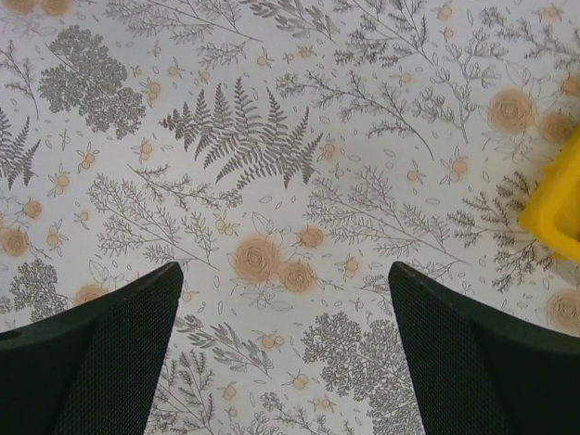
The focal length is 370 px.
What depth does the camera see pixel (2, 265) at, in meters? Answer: Roughly 0.369 m
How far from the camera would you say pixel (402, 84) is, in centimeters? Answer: Roughly 33.3 cm
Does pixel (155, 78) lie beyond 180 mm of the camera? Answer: Yep
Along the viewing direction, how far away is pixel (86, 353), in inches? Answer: Roughly 3.1 in
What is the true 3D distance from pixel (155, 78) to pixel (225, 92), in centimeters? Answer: Roughly 7.3 cm
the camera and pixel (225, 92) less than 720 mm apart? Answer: Yep
